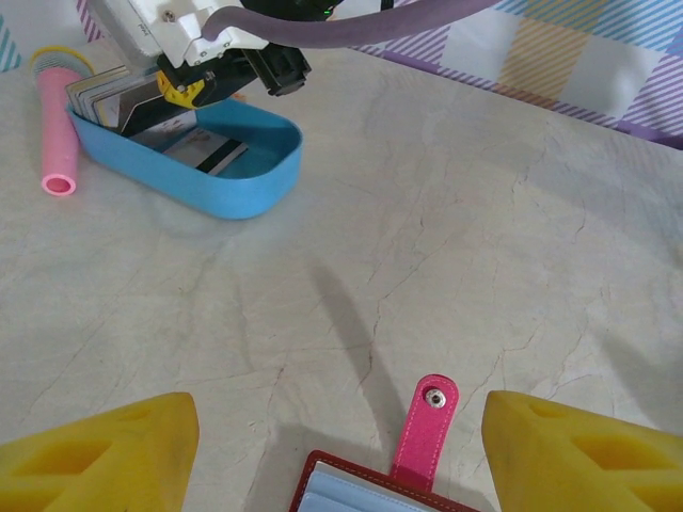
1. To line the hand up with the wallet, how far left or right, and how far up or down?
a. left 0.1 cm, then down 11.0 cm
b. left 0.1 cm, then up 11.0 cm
a. left 0.1 cm, then down 11.0 cm
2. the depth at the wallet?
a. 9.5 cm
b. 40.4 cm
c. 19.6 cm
c. 19.6 cm
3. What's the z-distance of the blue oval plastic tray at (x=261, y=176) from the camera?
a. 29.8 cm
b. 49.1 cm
a. 29.8 cm
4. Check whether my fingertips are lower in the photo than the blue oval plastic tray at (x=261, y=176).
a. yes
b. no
a. yes
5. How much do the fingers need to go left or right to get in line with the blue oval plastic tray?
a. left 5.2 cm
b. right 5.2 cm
a. left 5.2 cm
